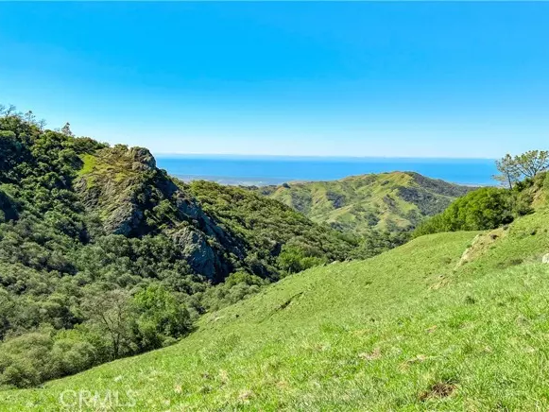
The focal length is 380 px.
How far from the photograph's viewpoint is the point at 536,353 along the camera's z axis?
8707mm

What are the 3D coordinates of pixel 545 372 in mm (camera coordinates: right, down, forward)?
(5424, 3340, 7662)

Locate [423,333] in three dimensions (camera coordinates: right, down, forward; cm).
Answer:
(526, 448, 1344)

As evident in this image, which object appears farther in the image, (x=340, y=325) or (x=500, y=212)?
(x=500, y=212)

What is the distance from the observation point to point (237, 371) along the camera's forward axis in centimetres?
1387

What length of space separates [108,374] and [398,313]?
1789 cm

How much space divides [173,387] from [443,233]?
47.3m

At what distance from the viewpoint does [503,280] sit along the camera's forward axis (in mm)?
19507

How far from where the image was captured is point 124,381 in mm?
17294

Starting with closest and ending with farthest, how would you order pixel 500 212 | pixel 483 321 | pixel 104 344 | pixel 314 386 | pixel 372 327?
pixel 314 386 → pixel 483 321 → pixel 372 327 → pixel 104 344 → pixel 500 212

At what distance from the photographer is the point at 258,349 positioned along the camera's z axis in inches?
689

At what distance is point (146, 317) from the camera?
63720 mm

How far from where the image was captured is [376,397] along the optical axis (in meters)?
8.45

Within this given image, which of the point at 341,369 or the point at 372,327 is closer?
the point at 341,369

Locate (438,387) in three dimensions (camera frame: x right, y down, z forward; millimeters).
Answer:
(3552, 3935, 8250)

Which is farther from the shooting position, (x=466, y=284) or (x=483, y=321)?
(x=466, y=284)

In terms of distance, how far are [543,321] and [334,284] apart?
31.2m

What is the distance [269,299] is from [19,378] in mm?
30614

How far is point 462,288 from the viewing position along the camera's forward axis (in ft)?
68.9

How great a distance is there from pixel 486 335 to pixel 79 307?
84.6 meters

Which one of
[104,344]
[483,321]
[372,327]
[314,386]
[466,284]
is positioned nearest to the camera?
[314,386]

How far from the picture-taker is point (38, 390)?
71.5ft

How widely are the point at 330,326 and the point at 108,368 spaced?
1070 inches
